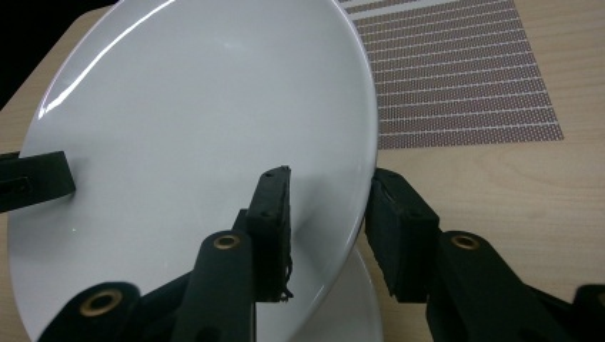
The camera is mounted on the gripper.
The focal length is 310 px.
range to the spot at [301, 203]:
100 mm
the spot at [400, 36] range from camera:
263 mm
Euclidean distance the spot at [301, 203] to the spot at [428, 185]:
118 mm
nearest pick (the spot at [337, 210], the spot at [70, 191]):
the spot at [337, 210]
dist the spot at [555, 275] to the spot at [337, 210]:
129 mm
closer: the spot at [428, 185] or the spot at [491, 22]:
the spot at [428, 185]
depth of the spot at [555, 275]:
147 mm
